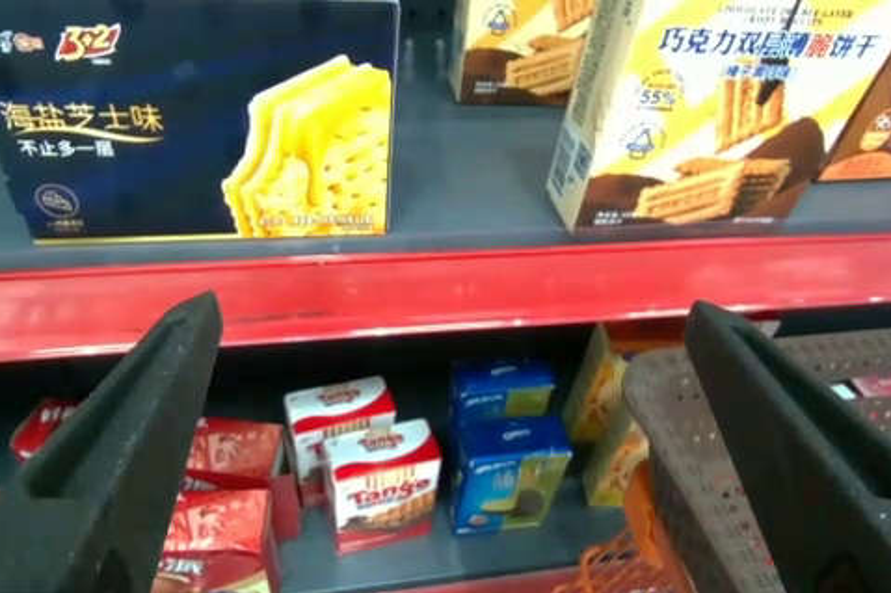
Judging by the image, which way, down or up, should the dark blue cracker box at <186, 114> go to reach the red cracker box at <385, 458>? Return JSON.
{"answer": "down"}
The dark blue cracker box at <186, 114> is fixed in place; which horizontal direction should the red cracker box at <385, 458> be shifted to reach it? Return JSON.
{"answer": "left"}
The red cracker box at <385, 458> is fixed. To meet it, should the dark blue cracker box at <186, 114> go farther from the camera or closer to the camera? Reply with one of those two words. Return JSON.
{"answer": "farther"}
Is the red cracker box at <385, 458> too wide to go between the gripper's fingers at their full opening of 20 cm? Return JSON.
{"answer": false}
